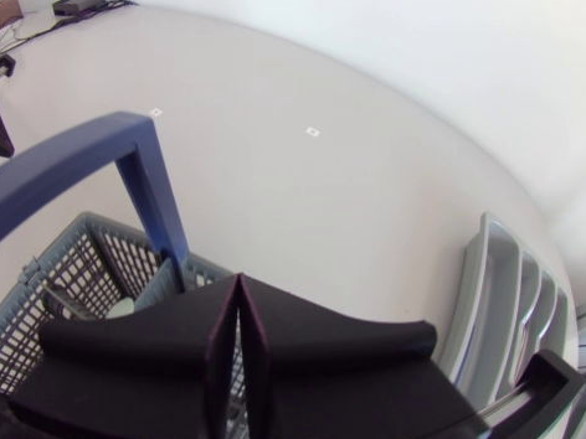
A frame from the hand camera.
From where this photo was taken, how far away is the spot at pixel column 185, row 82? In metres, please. Maybe 0.410 metres.
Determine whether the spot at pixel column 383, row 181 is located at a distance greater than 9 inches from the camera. Yes
